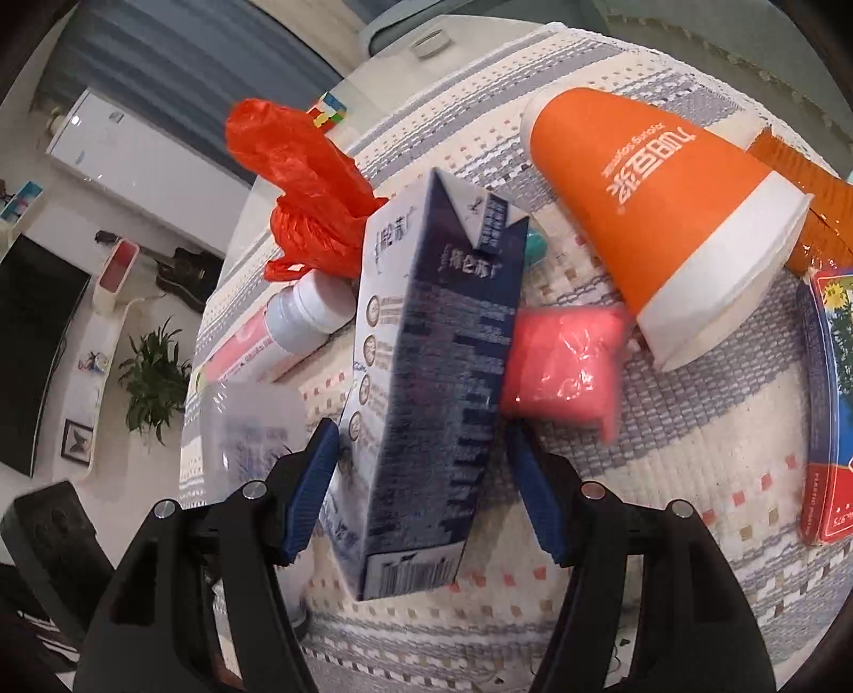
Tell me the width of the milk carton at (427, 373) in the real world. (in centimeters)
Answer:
4.8cm
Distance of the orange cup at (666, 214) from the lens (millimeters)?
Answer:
71mm
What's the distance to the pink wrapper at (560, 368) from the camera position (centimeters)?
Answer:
9.7cm
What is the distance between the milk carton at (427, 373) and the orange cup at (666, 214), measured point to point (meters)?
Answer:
0.085m
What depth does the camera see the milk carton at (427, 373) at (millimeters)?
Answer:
90mm
